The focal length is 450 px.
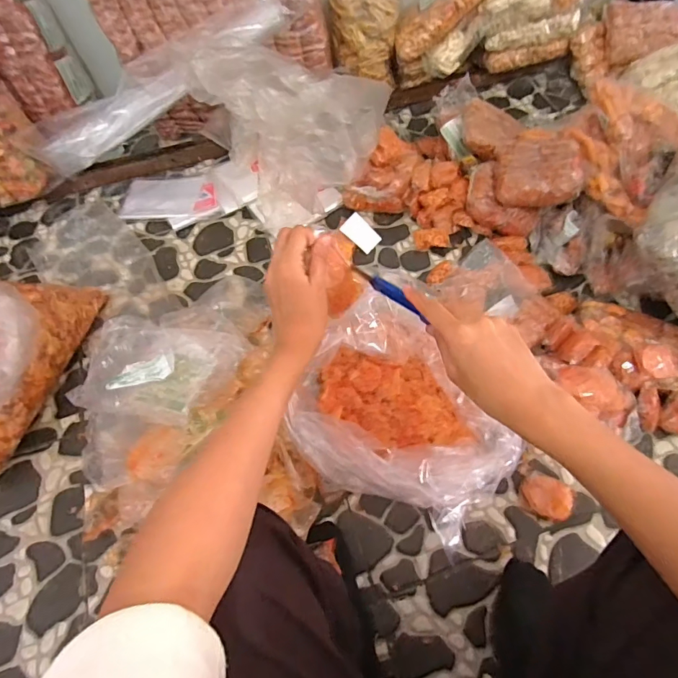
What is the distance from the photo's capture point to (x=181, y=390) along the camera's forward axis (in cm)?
64.2

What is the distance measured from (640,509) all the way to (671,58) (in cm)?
111.8

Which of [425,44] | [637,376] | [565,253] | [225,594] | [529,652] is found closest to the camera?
[225,594]

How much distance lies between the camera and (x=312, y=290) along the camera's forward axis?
403 mm

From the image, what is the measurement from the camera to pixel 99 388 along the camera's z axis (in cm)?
62.9

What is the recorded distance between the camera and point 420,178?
3.031ft

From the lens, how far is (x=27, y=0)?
0.84 meters

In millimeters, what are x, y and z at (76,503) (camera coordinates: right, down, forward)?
(-415, 257, 748)

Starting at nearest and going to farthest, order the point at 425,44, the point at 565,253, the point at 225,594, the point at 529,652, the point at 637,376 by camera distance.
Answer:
1. the point at 225,594
2. the point at 529,652
3. the point at 637,376
4. the point at 565,253
5. the point at 425,44

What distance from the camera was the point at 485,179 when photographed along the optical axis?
2.780 ft

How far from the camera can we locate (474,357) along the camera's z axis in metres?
0.33

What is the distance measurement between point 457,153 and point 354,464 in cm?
70.0

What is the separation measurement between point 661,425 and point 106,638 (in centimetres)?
78.4

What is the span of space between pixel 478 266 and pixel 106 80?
1000mm

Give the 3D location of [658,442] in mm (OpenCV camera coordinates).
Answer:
(508, 162, 697)

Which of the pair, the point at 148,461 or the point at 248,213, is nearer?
the point at 148,461

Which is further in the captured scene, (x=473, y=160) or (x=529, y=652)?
(x=473, y=160)

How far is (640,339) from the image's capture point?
2.375ft

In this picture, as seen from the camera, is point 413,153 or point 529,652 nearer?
point 529,652

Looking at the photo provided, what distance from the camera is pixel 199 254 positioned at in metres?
0.94

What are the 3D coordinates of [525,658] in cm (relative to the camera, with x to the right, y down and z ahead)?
(22.2, 37.7, 54.6)

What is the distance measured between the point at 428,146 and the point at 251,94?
42.2cm

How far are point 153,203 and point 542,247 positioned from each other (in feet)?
2.74
